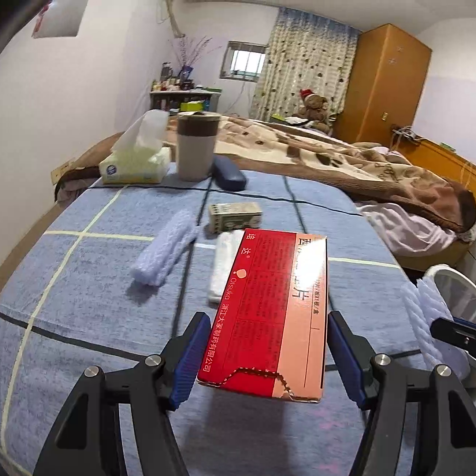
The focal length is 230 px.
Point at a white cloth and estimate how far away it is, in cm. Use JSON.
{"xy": [410, 235], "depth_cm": 67.6}
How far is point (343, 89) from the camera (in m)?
1.999
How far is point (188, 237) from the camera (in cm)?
25.9
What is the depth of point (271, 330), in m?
0.106
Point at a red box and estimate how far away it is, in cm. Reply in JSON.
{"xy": [266, 346], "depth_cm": 10.1}
